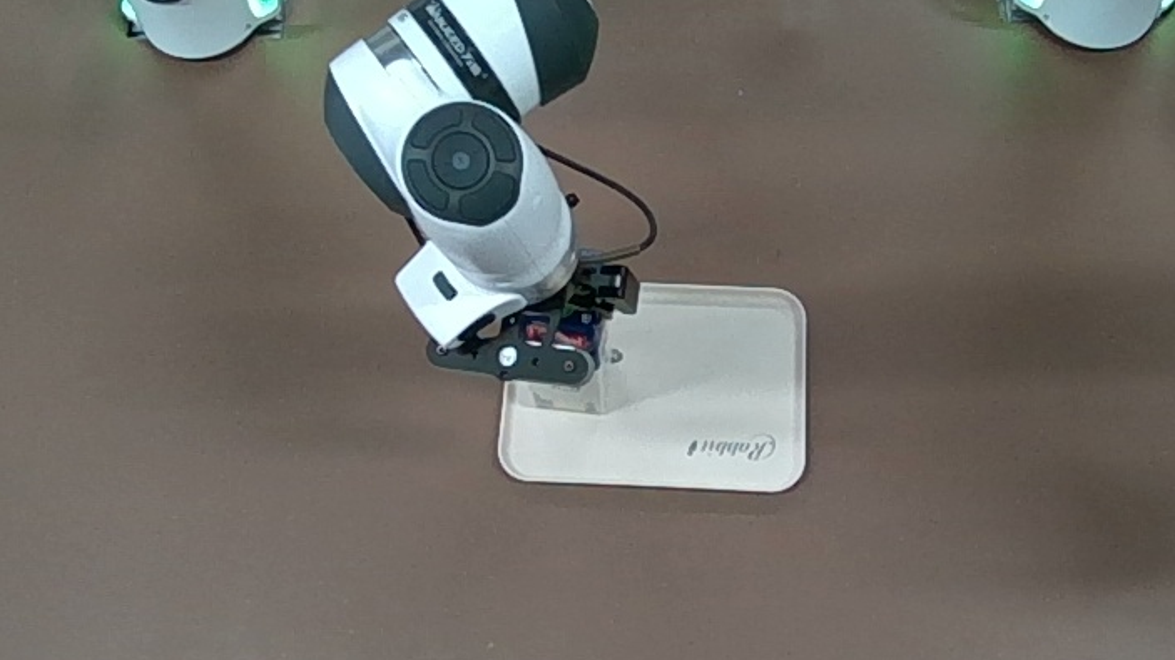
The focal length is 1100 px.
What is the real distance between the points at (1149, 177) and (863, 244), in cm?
32.6
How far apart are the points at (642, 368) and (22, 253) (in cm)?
69.2
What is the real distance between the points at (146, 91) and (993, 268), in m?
0.977
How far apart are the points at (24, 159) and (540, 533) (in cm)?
74.2
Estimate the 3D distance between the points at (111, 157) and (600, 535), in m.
0.706
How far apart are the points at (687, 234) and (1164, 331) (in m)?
0.507
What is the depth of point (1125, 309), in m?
1.148
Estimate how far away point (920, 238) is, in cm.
118.5
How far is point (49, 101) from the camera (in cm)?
126.0
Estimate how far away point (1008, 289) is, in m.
1.161
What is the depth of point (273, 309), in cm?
117.4
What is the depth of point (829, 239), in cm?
118.6
